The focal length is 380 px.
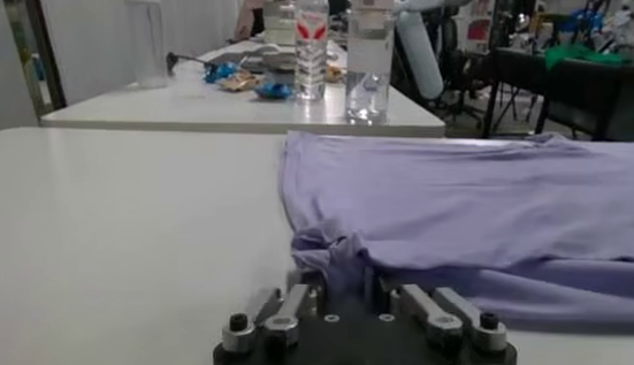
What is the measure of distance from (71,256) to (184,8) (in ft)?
11.77

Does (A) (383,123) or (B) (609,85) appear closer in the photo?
(A) (383,123)

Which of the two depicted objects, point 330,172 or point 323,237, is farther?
point 330,172

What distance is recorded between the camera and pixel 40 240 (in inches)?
10.30

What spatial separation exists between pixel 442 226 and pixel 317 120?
0.32 meters

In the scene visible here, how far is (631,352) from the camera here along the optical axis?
6.98 inches

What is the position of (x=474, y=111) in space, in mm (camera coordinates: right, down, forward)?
(1605, -722, 3813)

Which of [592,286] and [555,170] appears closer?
[592,286]

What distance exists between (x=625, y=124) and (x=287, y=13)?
211.2cm

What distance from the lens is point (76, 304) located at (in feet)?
0.68

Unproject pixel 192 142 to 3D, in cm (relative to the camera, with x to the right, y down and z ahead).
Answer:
(-14.9, -4.8, 46.2)

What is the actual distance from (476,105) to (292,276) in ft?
14.79

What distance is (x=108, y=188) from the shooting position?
1.109 ft

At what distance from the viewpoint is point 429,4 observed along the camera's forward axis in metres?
1.76

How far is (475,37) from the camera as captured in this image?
15.926 ft

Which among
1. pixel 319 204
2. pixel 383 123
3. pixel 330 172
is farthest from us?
pixel 383 123

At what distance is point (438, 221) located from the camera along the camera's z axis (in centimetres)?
29.2

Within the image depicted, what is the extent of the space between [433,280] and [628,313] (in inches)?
4.08

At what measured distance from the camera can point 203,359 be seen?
6.85 inches

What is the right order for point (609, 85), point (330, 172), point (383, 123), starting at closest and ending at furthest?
1. point (330, 172)
2. point (383, 123)
3. point (609, 85)

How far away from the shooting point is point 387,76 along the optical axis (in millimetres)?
578

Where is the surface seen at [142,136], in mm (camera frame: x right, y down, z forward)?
(-215, -56, 473)

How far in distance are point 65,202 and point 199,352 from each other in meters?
0.21
